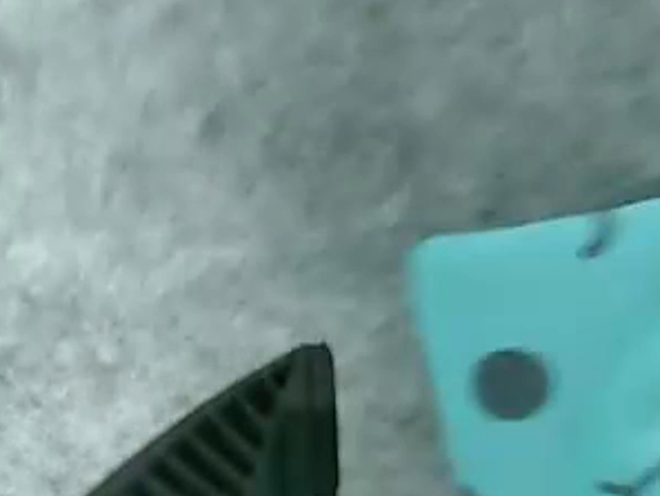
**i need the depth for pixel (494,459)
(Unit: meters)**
0.151

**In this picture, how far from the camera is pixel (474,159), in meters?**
0.149

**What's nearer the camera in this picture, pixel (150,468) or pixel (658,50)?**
pixel (150,468)

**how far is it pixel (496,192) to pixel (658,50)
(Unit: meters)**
0.032

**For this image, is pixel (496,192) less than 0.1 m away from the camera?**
No

